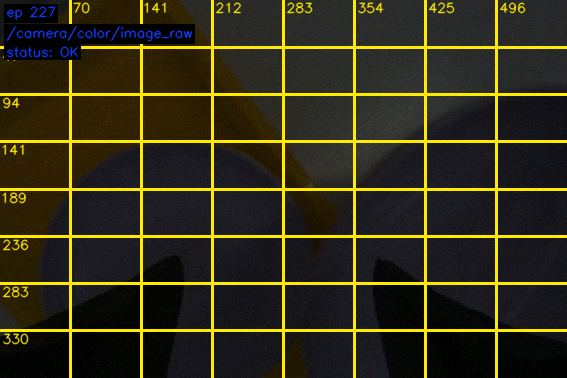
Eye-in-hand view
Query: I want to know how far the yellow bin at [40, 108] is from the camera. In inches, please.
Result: 13.9 in.
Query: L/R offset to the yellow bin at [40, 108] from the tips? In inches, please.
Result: 8.7 in to the left.
